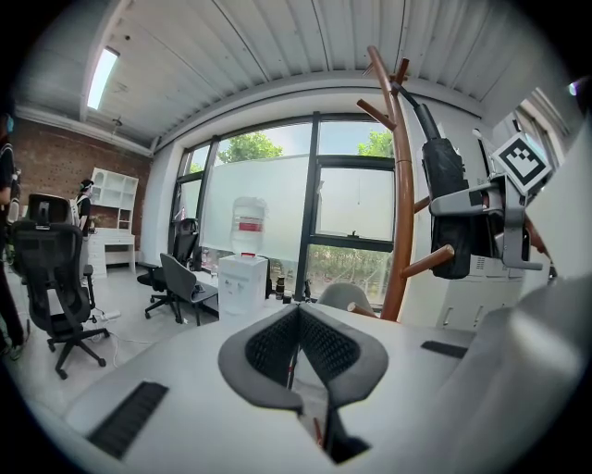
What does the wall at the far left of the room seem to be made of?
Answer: It seems to be made of brick.
how far away is point (243, 142) from the stand @ (402, 186)
[m]
Answer: 2.20 m
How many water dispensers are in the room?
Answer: One
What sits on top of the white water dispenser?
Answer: A large water bottle with a red and white label sits on top of it.
I want to know how far the stand @ (402, 186) is from the camera. [m]
Answer: 0.20 m
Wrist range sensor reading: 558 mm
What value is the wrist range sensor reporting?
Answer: 558 mm
does the camera sit more than 4 m from point (243, 142)
True or false?
Answer: false
